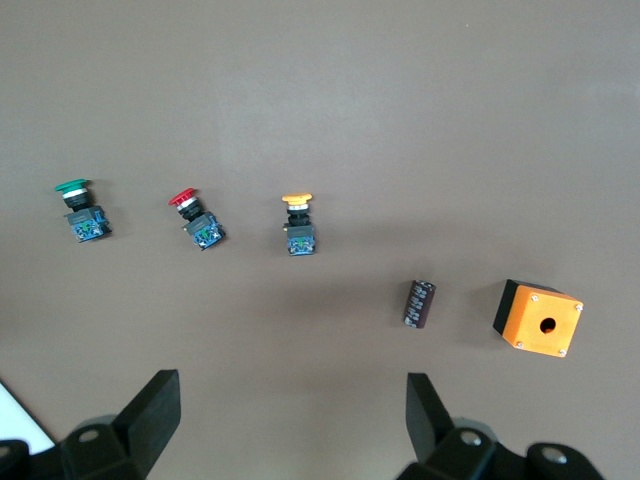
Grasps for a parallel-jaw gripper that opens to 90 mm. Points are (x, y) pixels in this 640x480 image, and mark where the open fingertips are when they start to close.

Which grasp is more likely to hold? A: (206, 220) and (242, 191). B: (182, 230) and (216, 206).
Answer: B

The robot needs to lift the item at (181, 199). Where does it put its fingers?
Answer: [[182, 188], [213, 248]]

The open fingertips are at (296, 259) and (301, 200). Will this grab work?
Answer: No

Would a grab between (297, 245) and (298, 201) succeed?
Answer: No

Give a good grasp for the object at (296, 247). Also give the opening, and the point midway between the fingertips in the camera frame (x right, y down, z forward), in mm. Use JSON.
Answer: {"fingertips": [[276, 224], [319, 222]], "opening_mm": 59, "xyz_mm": [-33, -24, 524]}

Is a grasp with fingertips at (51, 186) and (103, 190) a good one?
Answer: Yes

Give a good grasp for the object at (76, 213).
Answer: [[61, 216], [115, 209]]

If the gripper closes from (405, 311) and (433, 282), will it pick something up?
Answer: No

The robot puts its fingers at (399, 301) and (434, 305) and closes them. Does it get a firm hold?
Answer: Yes

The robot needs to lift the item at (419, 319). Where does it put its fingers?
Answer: [[401, 297], [433, 305]]

